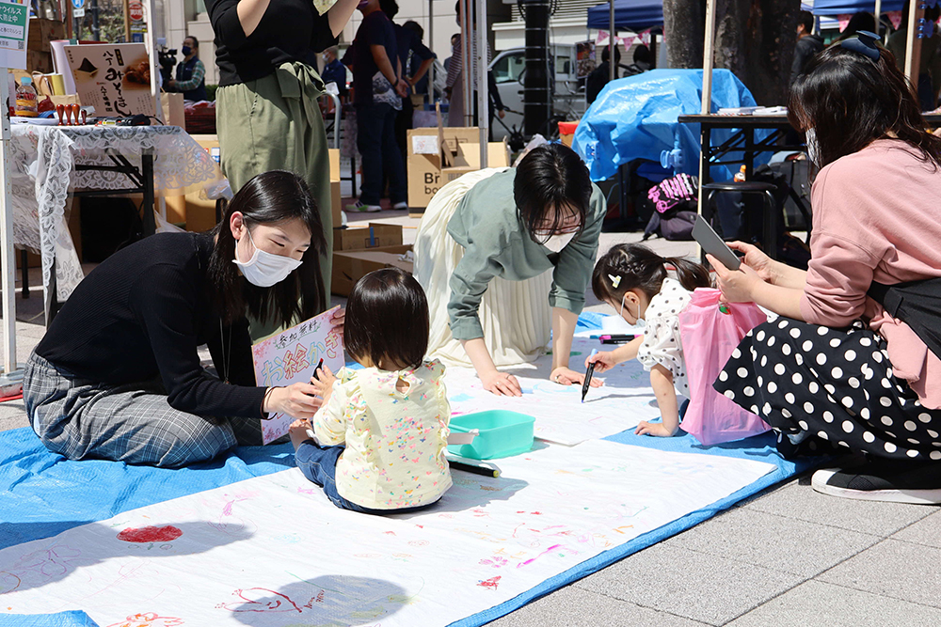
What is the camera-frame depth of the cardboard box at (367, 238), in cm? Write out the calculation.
Edge pixels: (333, 239), (402, 231)
True span across the line of sight ≈ 40.4 cm
Span in the image = √((402 - 333)² + (239 - 231)²) = 69 px
Focal length ≈ 970 px
Distance = focal length × true span / span in the image = 970 × 40.4 / 69 = 567.9 cm
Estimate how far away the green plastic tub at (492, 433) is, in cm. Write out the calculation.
Edge pixels: (449, 428), (533, 428)
True span across the line of sight ≈ 24.9 cm
Span in the image = 533 - 449 = 84 px
Distance = focal length × true span / span in the image = 970 × 24.9 / 84 = 287.5 cm
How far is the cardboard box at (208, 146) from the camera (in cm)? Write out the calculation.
Edge pixels: (190, 134), (218, 163)
True span across the line of sight ≈ 24.6 cm
Span in the image = √((218 - 190)² + (163 - 134)²) = 40 px
Distance = focal length × true span / span in the image = 970 × 24.6 / 40 = 596.5 cm
